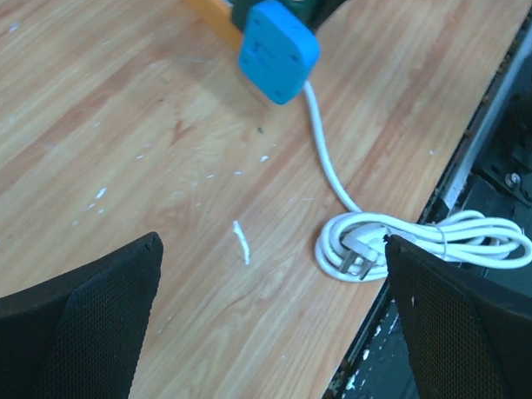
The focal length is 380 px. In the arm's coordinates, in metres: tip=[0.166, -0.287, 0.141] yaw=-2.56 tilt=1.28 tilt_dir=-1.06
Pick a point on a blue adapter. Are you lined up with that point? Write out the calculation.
Blue adapter: pixel (278, 50)
Where the gripper would land if it went straight down: (230, 288)
Error right in the image ≈ 0.013 m
Error up in the image ≈ 0.147 m
Image right, in the arm's axes = (cos(yaw), sin(yaw)) = (cos(-2.56), sin(-2.56)) = (-0.836, -0.549)
Image up, in the arm's axes = (-sin(yaw), cos(yaw)) = (0.549, -0.836)
Move = error right * image right + error up * image up = 0.013 * (-0.836, -0.549) + 0.147 * (0.549, -0.836) = (0.070, -0.130) m
New position = tip + move = (0.166, -0.287) + (0.070, -0.130) = (0.236, -0.417) m
Distance to move = sqrt(0.070^2 + (-0.130)^2) = 0.148 m
Lined up (within 0.02 m)? 0.148 >= 0.02, so no
